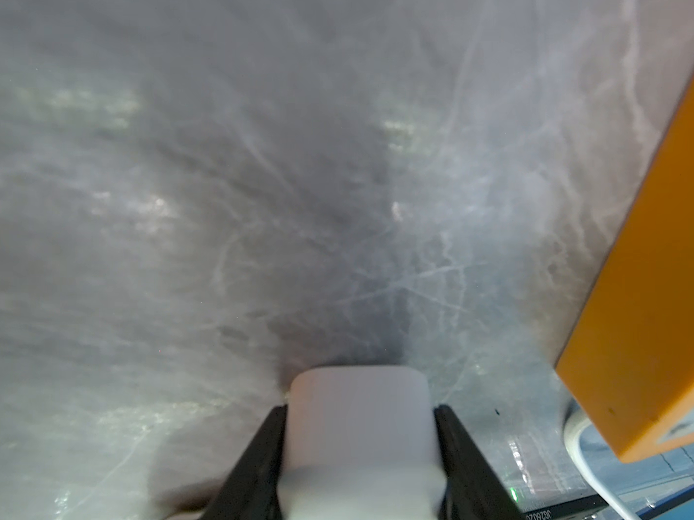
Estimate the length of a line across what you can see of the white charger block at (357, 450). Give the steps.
True size ~ 3.7 cm
Opposite edges: (283, 450), (439, 450)
Apparent size = 439 - 283 = 156 px
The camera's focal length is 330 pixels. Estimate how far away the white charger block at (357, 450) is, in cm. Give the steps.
Depth = focal length * true size / apparent size = 330 * 3.7 / 156 = 7.8 cm
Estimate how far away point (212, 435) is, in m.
0.104
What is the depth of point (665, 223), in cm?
7.3
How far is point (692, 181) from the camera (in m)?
0.066
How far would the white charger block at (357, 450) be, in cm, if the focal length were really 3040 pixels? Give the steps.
Depth = focal length * true size / apparent size = 3040 * 3.7 / 156 = 72.1 cm
